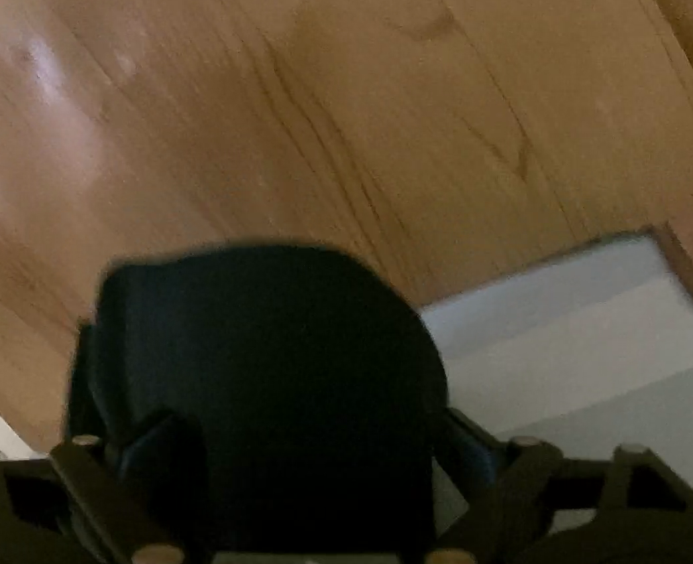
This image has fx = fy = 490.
Query: How far into the scene is the spot at pixel x=114, y=499, counting from the camera?
a. 10 centimetres b. 5 centimetres c. 7 centimetres
Result: c
Query: What's the z-distance of the spot at pixel x=96, y=64 from the camera?
a. 47 centimetres b. 14 centimetres c. 8 centimetres d. 26 centimetres
Result: d
Query: If I'm looking through this camera, how far away is the spot at pixel x=351, y=91?
a. 35 centimetres b. 13 centimetres c. 25 centimetres d. 18 centimetres
Result: c
Query: At what distance from the camera does the spot at pixel x=673, y=378 appear?
a. 17 centimetres b. 10 centimetres
Result: a
Query: Estimate how far from the lens the spot at pixel x=237, y=6 is.
a. 23 centimetres b. 11 centimetres
Result: a
Query: Could you check if the spot at pixel x=201, y=196 is closer to the camera than 51 centimetres?
a. No b. Yes
Result: b
